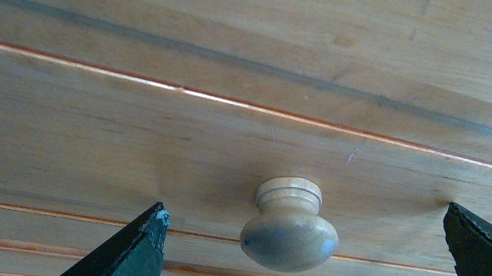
object width the round wooden knob seen at (289, 232)	2.1 centimetres.
depth to the round wooden knob seen at (289, 232)	8.0 centimetres.
